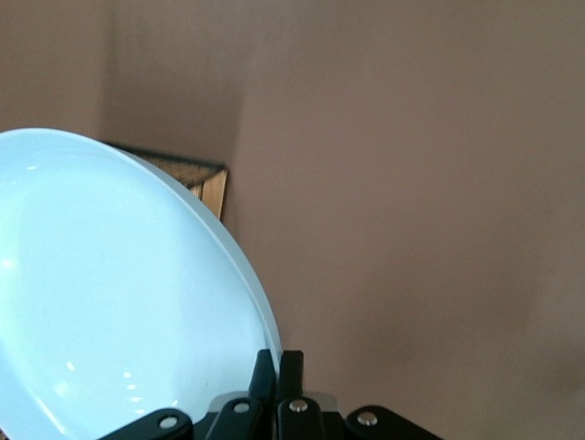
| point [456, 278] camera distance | 586 millimeters |
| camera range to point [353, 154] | 544 millimeters |
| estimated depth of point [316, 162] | 547 millimeters |
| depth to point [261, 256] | 582 millimeters |
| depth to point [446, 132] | 533 millimeters |
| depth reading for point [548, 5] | 492 millimeters |
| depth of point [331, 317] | 604 millimeters |
